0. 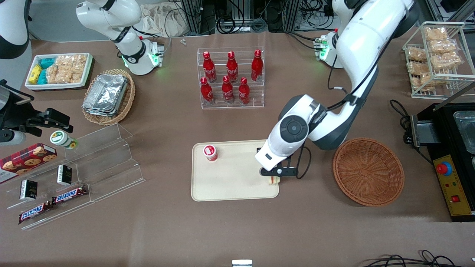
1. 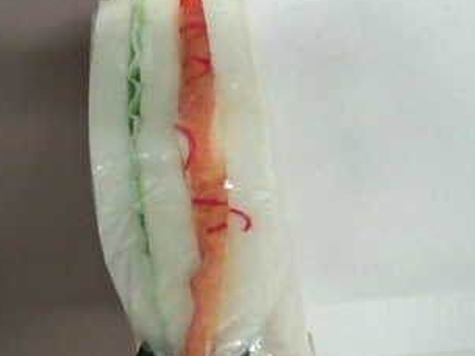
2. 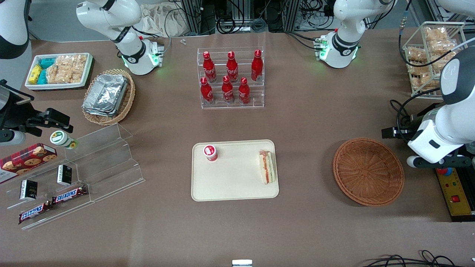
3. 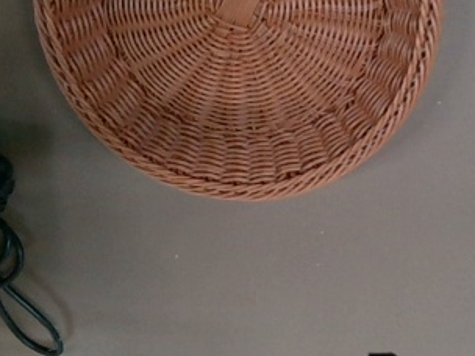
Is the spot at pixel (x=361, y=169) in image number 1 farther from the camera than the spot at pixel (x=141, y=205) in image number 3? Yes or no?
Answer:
No
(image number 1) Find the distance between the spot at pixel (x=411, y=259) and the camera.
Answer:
Around 31.4 centimeters
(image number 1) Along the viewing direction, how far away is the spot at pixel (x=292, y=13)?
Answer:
Around 27.6 centimeters
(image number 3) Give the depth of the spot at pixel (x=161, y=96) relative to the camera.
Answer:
Around 51.1 centimeters
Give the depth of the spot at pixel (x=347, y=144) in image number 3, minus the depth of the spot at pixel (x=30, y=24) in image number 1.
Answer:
19.1 centimeters
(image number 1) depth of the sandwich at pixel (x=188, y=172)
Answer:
Around 14.3 centimeters
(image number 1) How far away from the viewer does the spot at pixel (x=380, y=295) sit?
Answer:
Around 31.9 centimeters
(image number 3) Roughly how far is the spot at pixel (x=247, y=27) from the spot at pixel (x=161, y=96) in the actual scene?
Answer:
Around 9.4 centimeters
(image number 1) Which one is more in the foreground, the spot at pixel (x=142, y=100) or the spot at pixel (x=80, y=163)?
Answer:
The spot at pixel (x=142, y=100)
